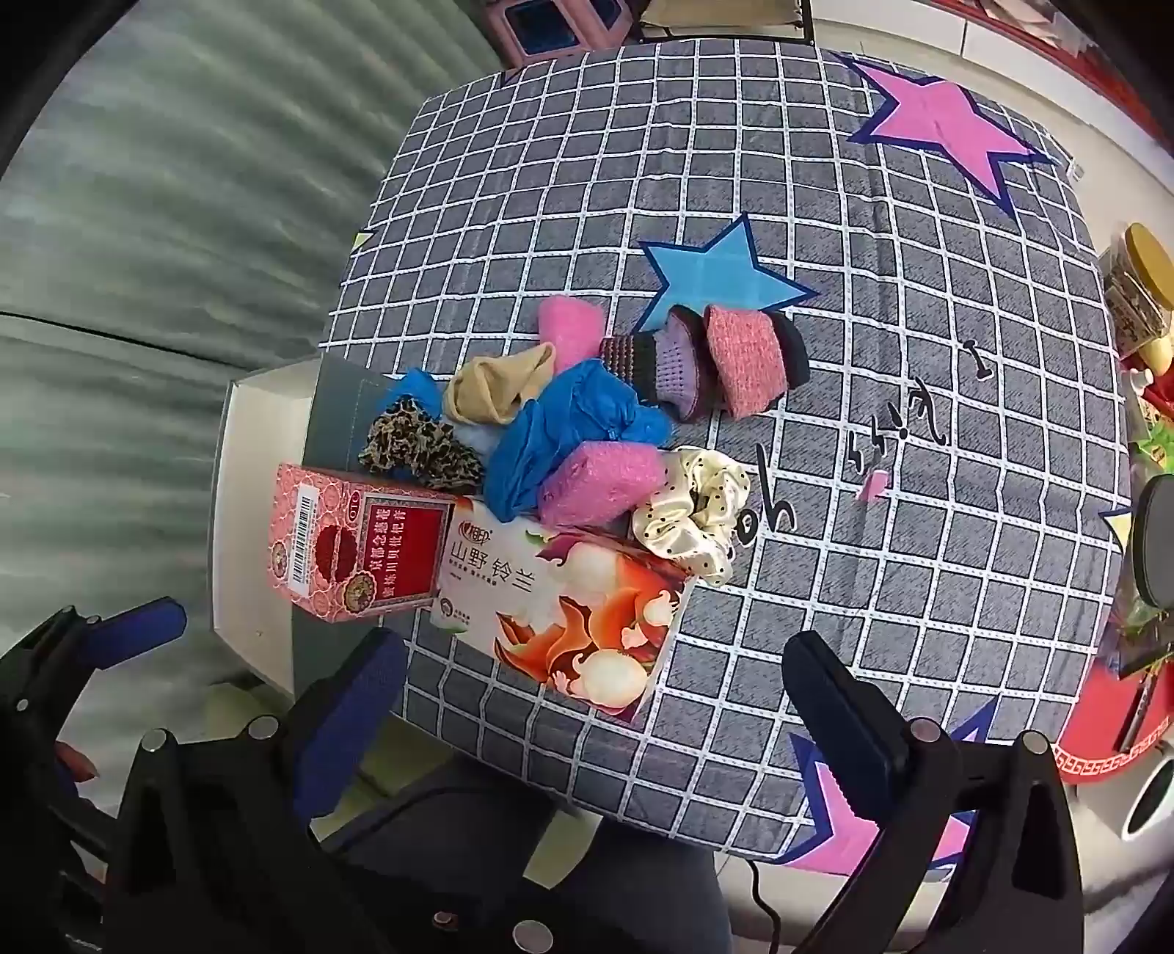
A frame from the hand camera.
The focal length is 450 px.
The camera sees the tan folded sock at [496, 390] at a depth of 26.5cm.
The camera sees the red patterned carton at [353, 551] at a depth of 21.4cm.
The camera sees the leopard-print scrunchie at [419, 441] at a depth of 27.1cm.
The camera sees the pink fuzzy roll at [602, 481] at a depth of 22.7cm.
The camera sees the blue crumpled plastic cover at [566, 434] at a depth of 24.1cm.
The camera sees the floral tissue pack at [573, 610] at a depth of 24.2cm.
